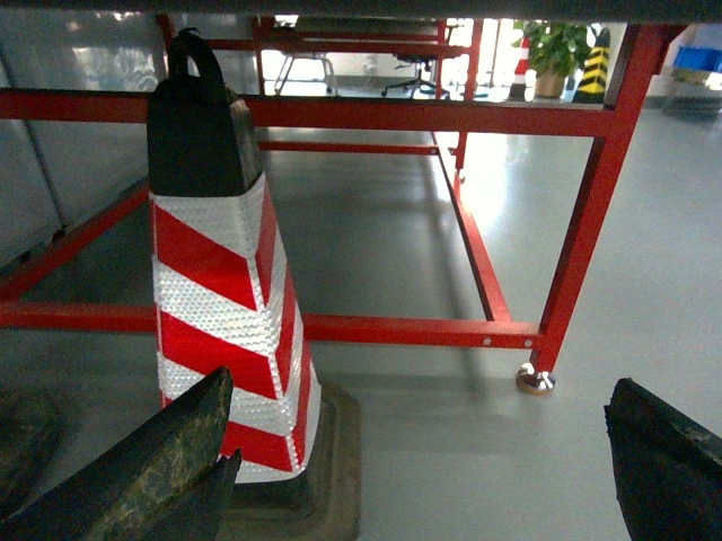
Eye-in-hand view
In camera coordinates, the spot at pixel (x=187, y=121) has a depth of 45 cm.
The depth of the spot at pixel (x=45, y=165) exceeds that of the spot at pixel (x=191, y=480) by 119 cm.
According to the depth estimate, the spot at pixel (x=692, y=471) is 7 cm from the camera.
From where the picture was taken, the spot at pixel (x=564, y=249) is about 79 cm away.
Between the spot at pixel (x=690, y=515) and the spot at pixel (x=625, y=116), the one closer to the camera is the spot at pixel (x=690, y=515).
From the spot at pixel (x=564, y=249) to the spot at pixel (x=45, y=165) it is 137 cm.
